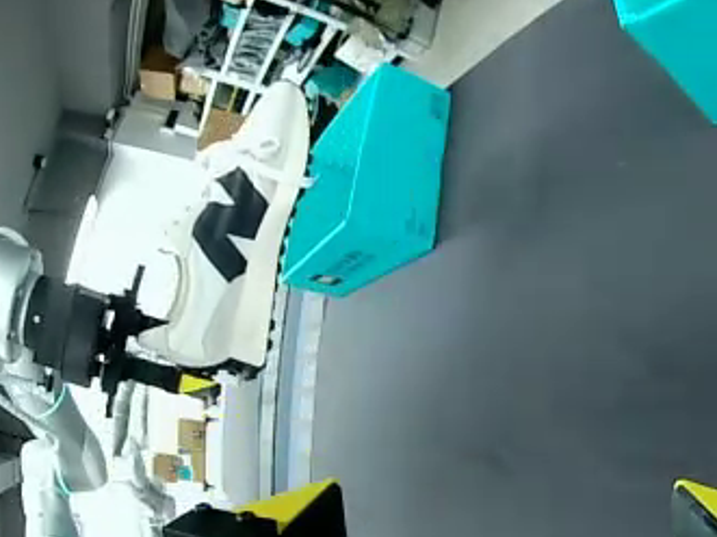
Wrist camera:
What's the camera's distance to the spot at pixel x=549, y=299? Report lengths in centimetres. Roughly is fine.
approx. 42 cm
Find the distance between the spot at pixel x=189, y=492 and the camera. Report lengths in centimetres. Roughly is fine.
approx. 399 cm
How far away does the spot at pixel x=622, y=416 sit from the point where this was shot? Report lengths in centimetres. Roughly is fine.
approx. 31 cm
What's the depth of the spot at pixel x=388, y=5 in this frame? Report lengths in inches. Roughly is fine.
approx. 122 in
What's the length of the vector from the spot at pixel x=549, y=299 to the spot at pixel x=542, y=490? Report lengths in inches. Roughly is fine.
approx. 7 in
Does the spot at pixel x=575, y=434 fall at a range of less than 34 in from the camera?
yes
